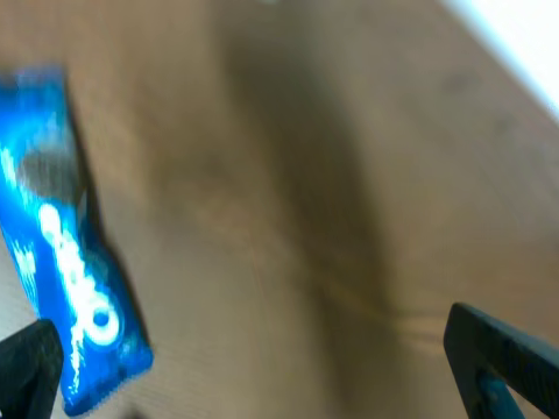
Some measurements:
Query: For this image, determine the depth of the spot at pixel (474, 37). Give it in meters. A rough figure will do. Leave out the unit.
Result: 0.44
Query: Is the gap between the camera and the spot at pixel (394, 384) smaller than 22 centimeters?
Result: No
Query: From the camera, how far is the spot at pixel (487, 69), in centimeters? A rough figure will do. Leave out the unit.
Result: 45
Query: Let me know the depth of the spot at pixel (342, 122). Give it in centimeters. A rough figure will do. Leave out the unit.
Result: 35
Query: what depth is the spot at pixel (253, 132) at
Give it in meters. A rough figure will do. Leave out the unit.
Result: 0.30
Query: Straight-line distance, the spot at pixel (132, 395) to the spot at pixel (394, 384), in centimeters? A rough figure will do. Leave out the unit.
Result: 25
